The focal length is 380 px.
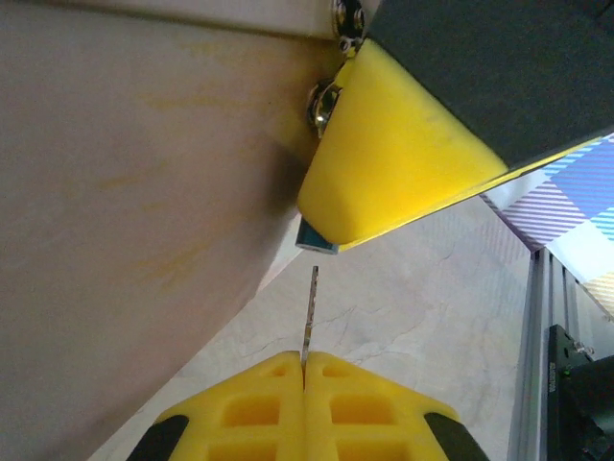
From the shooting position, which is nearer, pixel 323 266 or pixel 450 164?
pixel 450 164

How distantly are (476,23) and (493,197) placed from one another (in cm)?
65.1

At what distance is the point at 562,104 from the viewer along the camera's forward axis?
0.204 feet

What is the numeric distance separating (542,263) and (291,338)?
0.514m

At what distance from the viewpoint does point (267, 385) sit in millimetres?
74

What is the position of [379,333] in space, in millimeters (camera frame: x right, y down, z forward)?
(58, 76, 279)

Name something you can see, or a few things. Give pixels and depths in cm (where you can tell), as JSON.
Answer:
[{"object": "small blue-bodied padlock", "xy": [316, 246], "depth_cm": 9.5}, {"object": "thin flat metal key", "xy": [309, 315]}]

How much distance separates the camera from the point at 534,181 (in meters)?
0.602

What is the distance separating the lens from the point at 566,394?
1.174 ft

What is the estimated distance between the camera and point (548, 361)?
0.399m

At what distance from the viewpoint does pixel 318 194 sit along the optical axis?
0.284 ft

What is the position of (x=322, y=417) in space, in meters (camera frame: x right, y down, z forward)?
(0.004, 0.031, 0.063)

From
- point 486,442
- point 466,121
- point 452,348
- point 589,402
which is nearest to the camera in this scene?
point 466,121

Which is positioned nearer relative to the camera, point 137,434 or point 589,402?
point 137,434

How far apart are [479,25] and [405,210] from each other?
0.035 metres

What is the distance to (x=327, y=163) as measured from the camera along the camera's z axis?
8.2 centimetres

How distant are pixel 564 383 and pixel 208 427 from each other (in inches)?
16.84

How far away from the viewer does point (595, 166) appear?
0.556 metres
